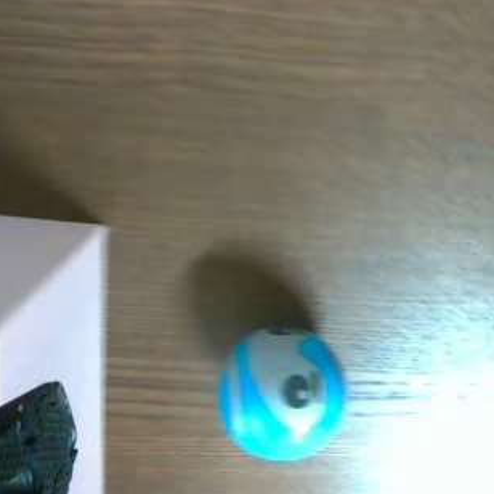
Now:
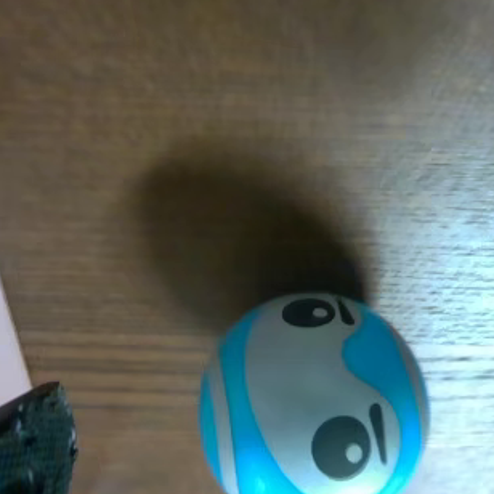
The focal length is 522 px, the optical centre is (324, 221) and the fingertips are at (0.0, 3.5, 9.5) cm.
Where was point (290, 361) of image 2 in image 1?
[269, 351]
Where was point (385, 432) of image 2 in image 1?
[319, 384]
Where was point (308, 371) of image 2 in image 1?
[279, 355]
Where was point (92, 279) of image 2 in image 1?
[156, 322]
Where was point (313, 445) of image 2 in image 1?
[279, 390]
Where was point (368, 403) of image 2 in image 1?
[310, 370]
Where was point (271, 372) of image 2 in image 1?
[260, 356]
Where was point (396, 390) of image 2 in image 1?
[327, 367]
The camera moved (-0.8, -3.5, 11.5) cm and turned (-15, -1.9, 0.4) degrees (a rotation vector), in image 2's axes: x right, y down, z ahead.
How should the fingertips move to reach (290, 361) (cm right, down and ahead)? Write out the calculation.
Match in image 1: (269, 351)
Lens distortion: small
With the camera's turn undone = (269, 351) rotated by (15, 1.9, -0.4) degrees = (288, 212)
Parallax in y = 212 - 361 = -149 px
Pixels from centre = 212 - 221 = -9 px
Depth = (focal length × move down - pixels from centre × move ahead) / parallax = (522 × (-3.5) - (-9) × 11.5) / (-149) = (-1827 - (-103.5)) / (-149) = -1723.5 / (-149) = 11.6 cm
Right of the camera = (x - centre x) × depth / focal length = (290 - 324) × 11.6 / 522 = -0.8 cm
Down from the camera = (y - centre y) × depth / focal length = (361 - 221) × 11.6 / 522 = 3.1 cm
Offset = (right, down, depth) - fingertips = (-0.8, 3.1, 11.6) - (0.0, 3.5, 9.5) = (-0.8, -0.4, 2.1) cm
If I closed now, would that point be between the fingertips? no
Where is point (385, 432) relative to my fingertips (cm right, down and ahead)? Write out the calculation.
Match in image 1: (319, 384)
Lens distortion: small
With the camera's turn undone = (319, 384) rotated by (15, 1.9, -0.4) degrees = (337, 242)
Parallax in y = 242 - 432 = -190 px
Pixels from centre = 242 - 221 = 21 px
Depth = (focal length × move down - pixels from centre × move ahead) / parallax = (522 × (-3.5) - 21 × 11.5) / (-190) = (-1827 - 241.5) / (-190) = -2068.5 / (-190) = 10.9 cm
Right of the camera = (x - centre x) × depth / focal length = (385 - 324) × 10.9 / 522 = 1.3 cm
Down from the camera = (y - centre y) × depth / focal length = (432 - 221) × 10.9 / 522 = 4.4 cm
Offset = (right, down, depth) - fingertips = (1.3, 4.4, 10.9) - (0.0, 3.5, 9.5) = (1.3, 0.9, 1.4) cm
If I closed now, would that point be between the fingertips? maybe
